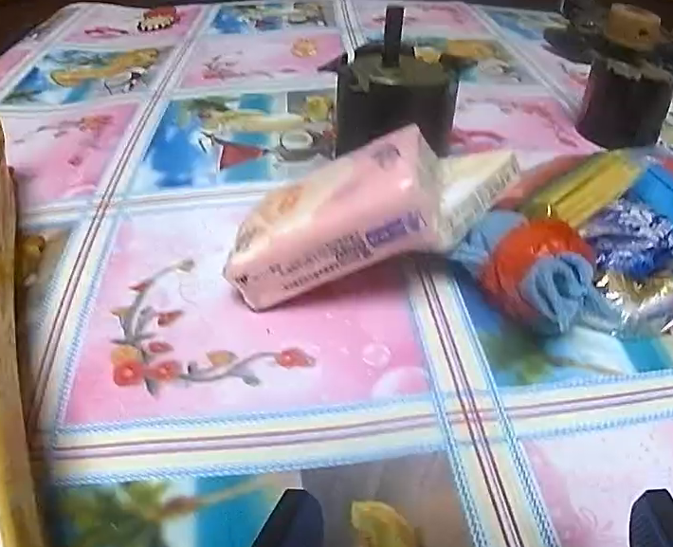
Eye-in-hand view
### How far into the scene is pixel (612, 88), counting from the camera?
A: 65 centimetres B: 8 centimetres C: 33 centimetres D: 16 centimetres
C: 33 centimetres

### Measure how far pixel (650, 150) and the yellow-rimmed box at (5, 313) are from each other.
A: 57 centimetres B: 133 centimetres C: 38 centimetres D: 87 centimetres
C: 38 centimetres

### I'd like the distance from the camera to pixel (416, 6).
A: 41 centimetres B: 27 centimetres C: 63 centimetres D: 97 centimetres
C: 63 centimetres

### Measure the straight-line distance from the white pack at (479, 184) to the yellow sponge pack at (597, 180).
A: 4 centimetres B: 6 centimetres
B: 6 centimetres

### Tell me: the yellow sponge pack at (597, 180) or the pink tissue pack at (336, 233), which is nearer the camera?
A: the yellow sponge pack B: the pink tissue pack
B: the pink tissue pack

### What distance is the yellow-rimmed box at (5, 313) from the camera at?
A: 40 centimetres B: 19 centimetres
B: 19 centimetres

